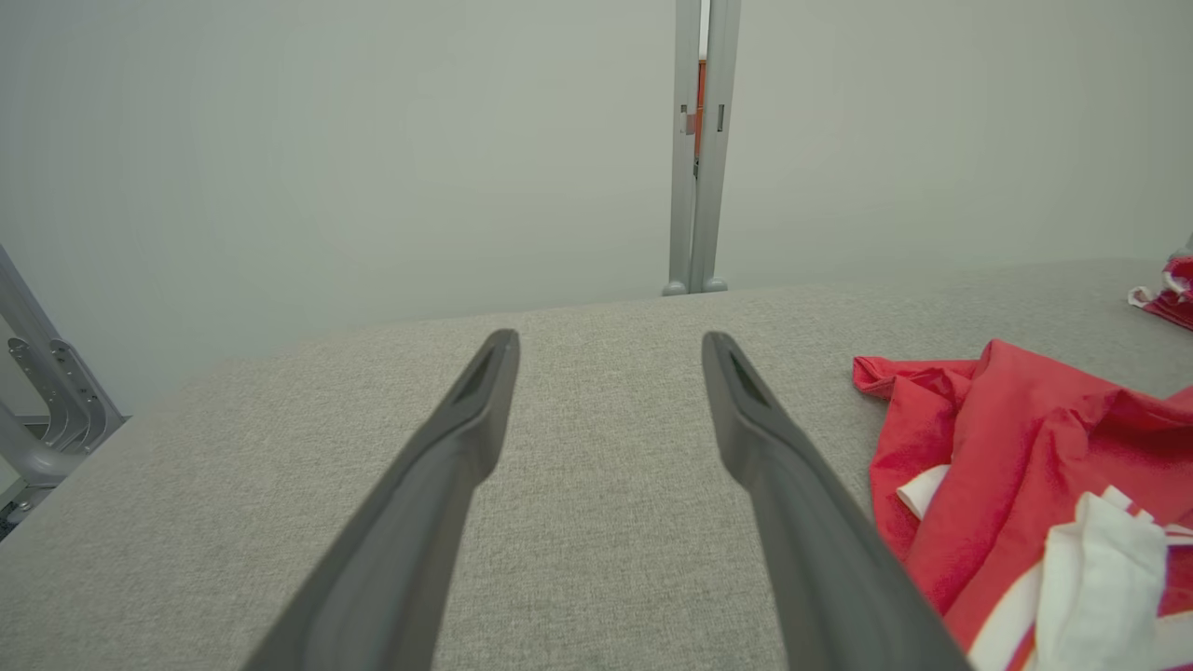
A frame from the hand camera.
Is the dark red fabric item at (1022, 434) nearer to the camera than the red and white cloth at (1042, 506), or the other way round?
red and white cloth
